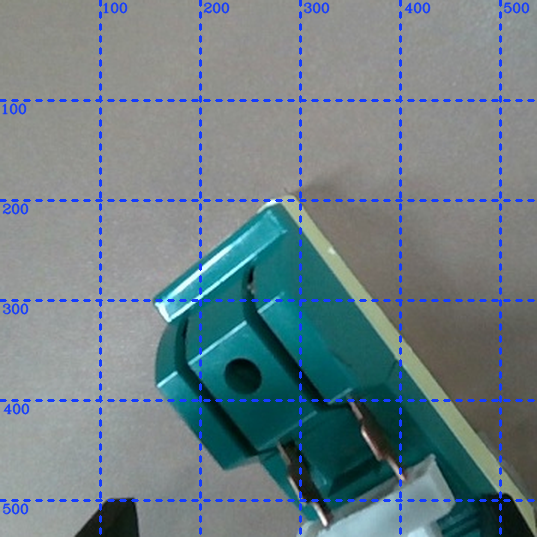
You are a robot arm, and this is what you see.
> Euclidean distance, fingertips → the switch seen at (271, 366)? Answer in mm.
57 mm
